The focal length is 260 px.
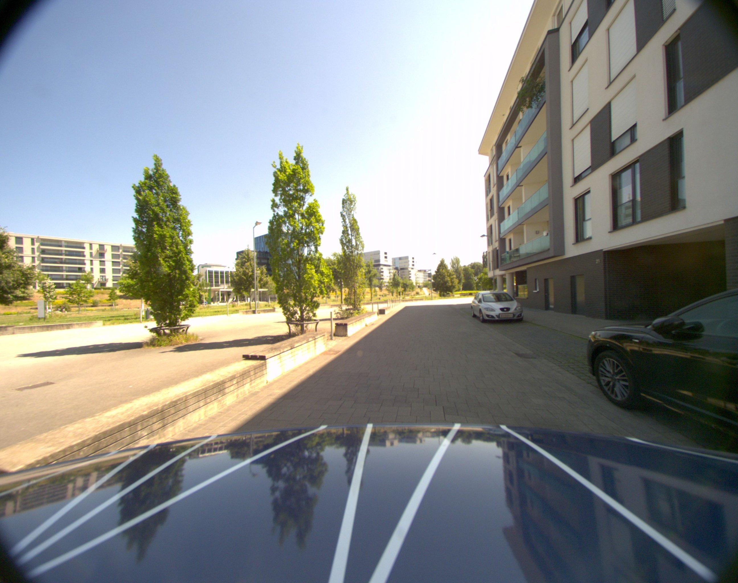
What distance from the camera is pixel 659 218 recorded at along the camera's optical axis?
8164 mm

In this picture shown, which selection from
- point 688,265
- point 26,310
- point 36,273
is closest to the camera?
point 688,265

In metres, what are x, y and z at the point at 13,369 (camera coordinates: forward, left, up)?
(7.33, 10.09, -2.11)

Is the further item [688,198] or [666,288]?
[666,288]

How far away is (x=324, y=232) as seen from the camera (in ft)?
31.3

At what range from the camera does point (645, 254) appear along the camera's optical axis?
10.4 metres

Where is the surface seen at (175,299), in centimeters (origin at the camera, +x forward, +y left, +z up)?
(934, 703, -19)

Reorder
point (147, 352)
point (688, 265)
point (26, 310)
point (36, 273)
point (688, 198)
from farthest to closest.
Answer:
point (26, 310) → point (36, 273) → point (688, 265) → point (147, 352) → point (688, 198)

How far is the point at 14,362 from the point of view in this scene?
813cm

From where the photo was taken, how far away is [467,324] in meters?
12.2

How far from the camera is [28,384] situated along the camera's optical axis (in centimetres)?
608

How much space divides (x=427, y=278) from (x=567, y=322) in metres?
29.4

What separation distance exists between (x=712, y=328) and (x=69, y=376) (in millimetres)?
11689

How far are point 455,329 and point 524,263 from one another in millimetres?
10793

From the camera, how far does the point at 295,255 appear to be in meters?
8.75

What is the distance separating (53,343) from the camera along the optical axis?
436 inches

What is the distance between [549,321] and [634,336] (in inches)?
376

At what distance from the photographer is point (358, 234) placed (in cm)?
1610

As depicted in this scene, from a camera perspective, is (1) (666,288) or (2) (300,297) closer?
(2) (300,297)

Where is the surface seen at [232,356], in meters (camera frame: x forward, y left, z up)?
(7.67, 4.09, -1.83)

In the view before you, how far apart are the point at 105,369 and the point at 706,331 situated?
11455 millimetres

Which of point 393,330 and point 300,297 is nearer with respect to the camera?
point 300,297

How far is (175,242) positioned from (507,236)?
77.5 feet
